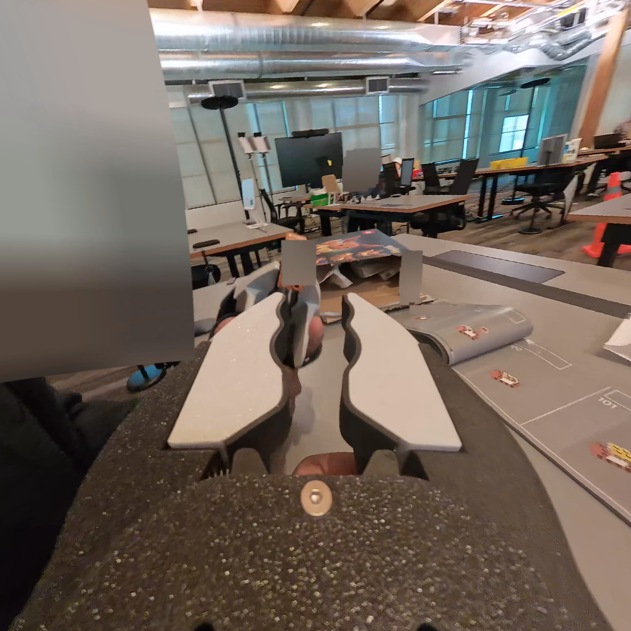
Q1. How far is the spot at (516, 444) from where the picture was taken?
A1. Somewhere near 6.4 cm.

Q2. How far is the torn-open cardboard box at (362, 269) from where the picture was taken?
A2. Somewhere near 58.4 cm.

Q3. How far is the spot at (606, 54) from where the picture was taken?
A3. Somewhere near 430.1 cm.

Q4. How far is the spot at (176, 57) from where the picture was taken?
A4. Somewhere near 393.6 cm.

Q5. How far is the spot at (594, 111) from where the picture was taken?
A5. Somewhere near 460.3 cm.

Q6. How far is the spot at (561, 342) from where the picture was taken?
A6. Somewhere near 33.5 cm.

